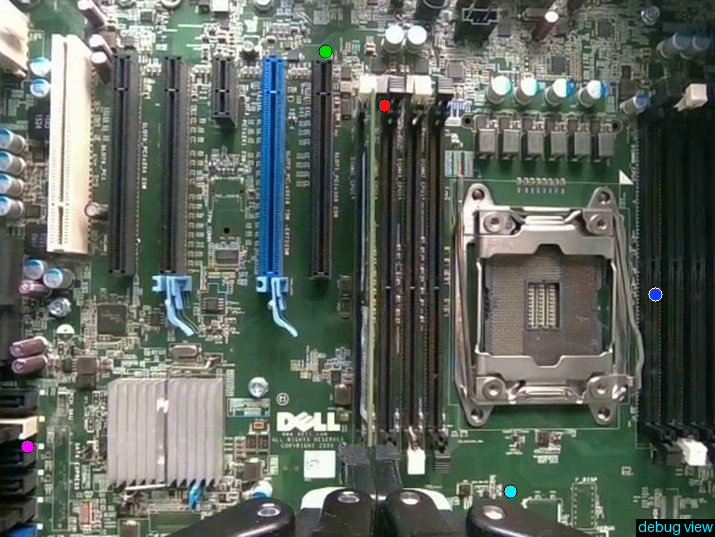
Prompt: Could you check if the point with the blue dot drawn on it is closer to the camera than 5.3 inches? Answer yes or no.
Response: no

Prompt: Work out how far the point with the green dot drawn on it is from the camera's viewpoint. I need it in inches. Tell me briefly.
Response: Roughly 8.2 inches.

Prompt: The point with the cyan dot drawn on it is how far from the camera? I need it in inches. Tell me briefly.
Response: Roughly 8.1 inches from the viewpoint.

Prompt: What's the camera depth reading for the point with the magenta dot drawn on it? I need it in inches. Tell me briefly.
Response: The point with the magenta dot drawn on it sits about 7.4 inches away.

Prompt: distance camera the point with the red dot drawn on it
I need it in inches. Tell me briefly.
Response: The depth is 8.0 inches.

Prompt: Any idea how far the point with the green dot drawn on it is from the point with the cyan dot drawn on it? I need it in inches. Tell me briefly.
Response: Straight line: 8.1 inches.

